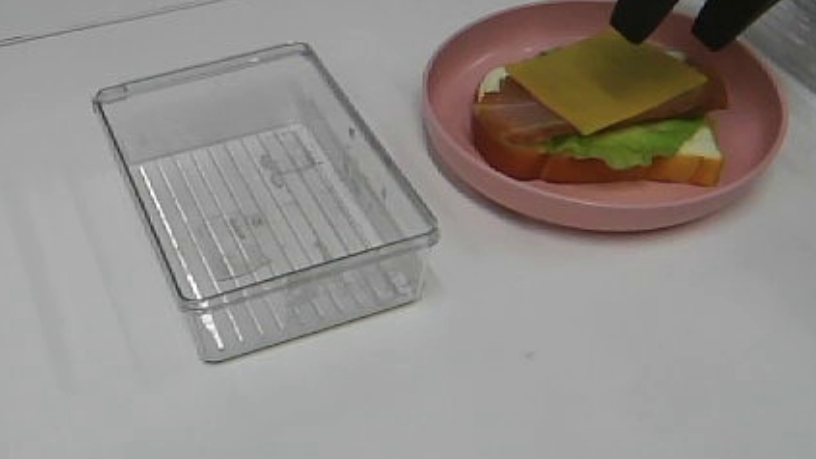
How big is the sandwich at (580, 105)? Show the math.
Actual size ≈ 14.3 cm
Edge pixels: (473, 104), (722, 107)
Size in the image = √((722 - 473)² + (107 - 104)²) = 249 px
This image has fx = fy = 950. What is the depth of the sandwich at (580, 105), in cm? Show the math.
Distance from the camera = focal length × actual size / size in the image = 950 × 14.3 / 249 = 54.6 cm
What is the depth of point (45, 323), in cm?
49.6
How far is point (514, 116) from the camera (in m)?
0.540
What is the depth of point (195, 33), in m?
0.677
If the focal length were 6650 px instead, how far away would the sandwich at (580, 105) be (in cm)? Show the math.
Distance from the camera = focal length × actual size / size in the image = 6650 × 14.3 / 249 = 381.9 cm
